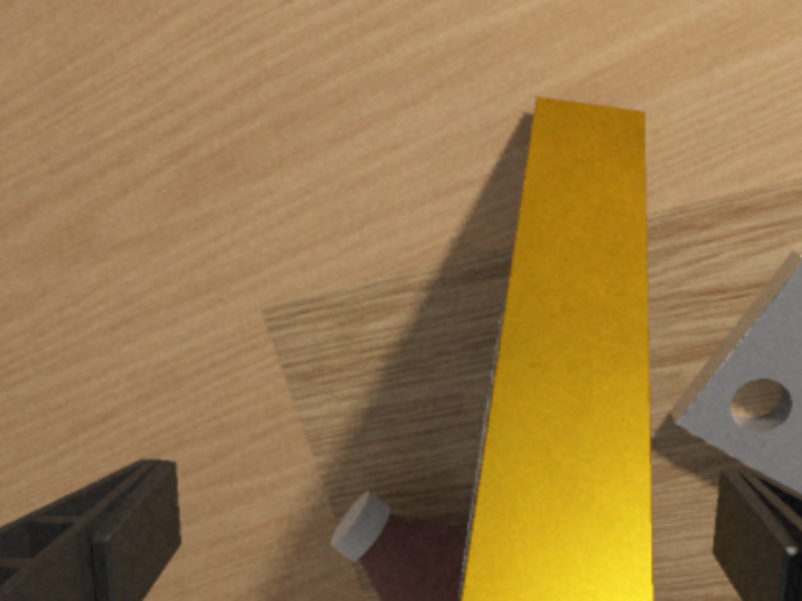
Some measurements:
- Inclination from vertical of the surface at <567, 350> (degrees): 33°
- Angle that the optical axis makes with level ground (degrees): 69°
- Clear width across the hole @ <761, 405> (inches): 1.0 in
